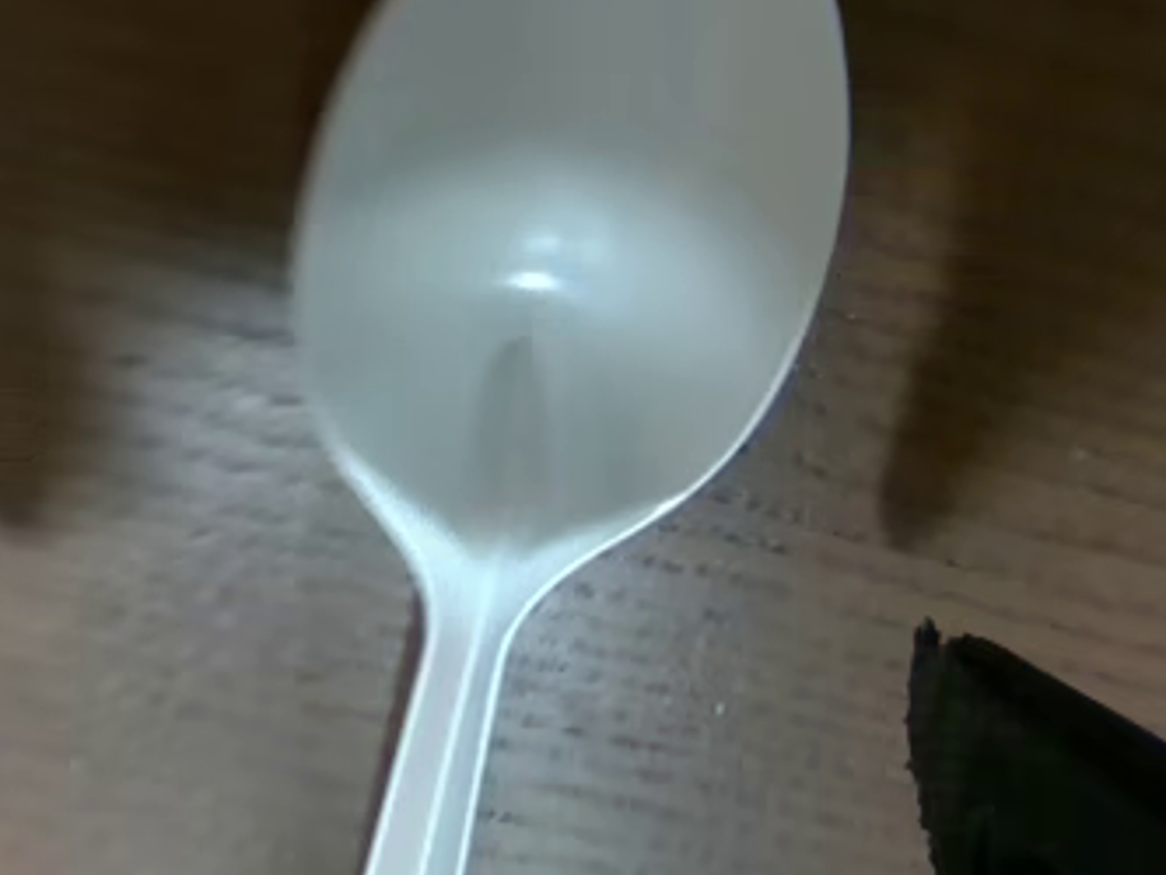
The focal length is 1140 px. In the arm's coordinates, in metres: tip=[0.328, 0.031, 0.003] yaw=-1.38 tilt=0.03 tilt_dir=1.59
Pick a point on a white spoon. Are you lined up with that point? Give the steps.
White spoon: at (572, 190)
Where the gripper would land: (409, 593)
Error right in the picture: about 0.012 m
Error up in the picture: about 0.043 m
Picture right, in the arm's axes = (cos(yaw), sin(yaw)) = (cos(-1.38), sin(-1.38)) = (0.190, -0.982)
Picture up, in the arm's axes = (-sin(yaw), cos(yaw)) = (0.982, 0.190)
Move = error right * picture right + error up * picture up = 0.012 * (0.190, -0.982) + 0.043 * (0.982, 0.190) = (0.045, -0.004) m
Goal = tip + move = (0.328, 0.031) + (0.045, -0.004) = (0.373, 0.027) m
Length of the move = sqrt(0.045^2 + (-0.004)^2) = 0.045 m
Lined up (within 0.02 m)? 0.045 >= 0.02, so no
